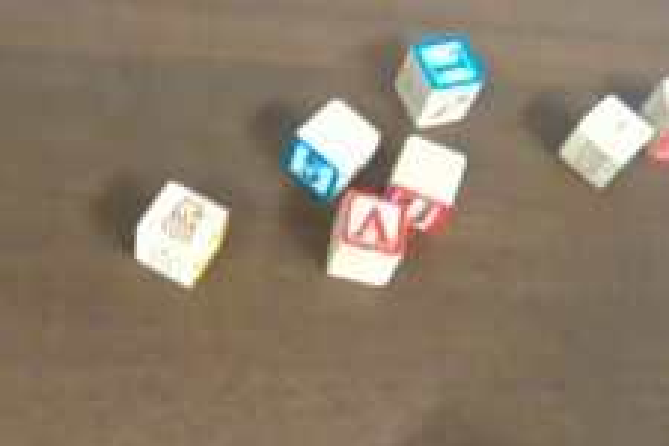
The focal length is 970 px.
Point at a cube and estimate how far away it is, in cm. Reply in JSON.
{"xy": [441, 75], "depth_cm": 49.0}
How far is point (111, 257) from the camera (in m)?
0.451
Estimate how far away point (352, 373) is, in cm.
44.7
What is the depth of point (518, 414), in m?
0.454
